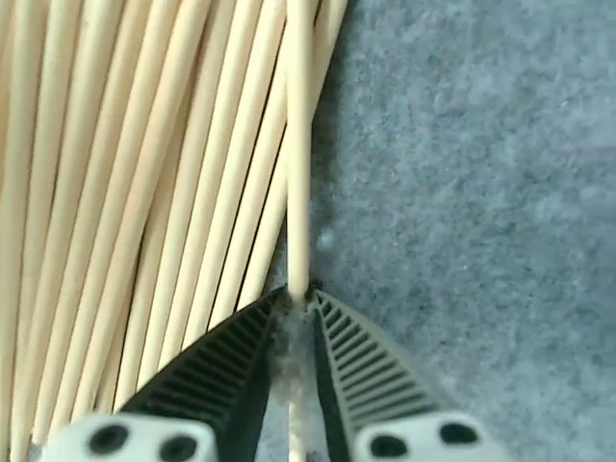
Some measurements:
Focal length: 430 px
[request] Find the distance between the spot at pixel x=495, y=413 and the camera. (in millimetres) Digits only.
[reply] 137
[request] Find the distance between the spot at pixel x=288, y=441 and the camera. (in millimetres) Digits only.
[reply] 147
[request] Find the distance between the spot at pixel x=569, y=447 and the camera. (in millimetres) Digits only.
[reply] 139
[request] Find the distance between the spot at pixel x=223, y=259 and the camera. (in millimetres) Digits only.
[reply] 126
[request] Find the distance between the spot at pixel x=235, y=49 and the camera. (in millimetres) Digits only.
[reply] 104
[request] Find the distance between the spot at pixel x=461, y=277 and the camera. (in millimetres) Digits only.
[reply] 121
